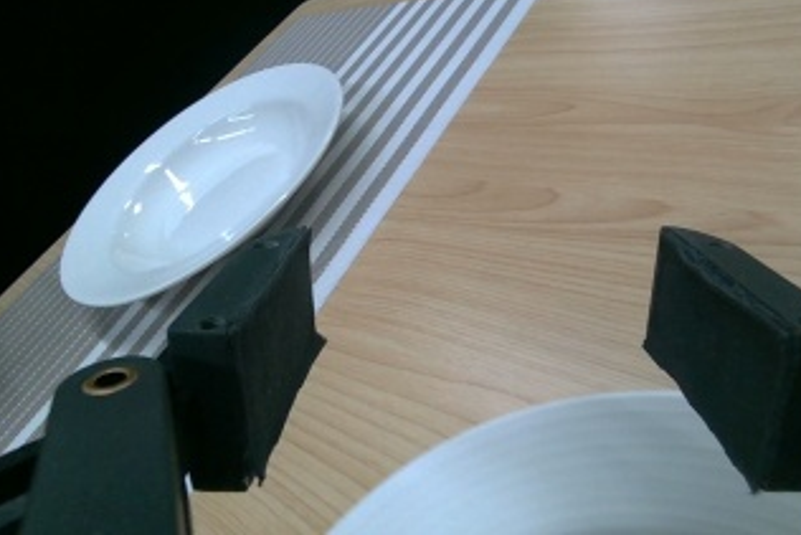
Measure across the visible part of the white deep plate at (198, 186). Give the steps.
Real size: about 21.0 cm
Edges: (65, 293), (336, 76)
Size in pixels = sqrt((336 - 65)^2 + (293 - 76)^2) = 347 px
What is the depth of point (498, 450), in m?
0.137
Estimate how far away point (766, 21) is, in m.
0.272
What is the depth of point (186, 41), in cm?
113.0
